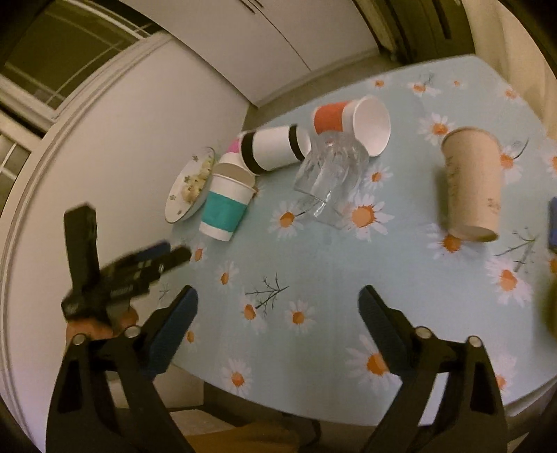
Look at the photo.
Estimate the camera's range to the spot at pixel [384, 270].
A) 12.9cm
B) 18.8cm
B) 18.8cm
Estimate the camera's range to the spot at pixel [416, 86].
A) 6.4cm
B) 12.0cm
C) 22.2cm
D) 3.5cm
C) 22.2cm
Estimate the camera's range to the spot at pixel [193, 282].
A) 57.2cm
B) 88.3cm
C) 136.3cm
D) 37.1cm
D) 37.1cm
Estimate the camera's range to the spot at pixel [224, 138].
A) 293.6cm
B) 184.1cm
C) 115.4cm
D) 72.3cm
C) 115.4cm
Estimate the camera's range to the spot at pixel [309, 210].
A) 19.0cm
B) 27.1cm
B) 27.1cm
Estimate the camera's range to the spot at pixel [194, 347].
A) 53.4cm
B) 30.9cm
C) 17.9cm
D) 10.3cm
B) 30.9cm
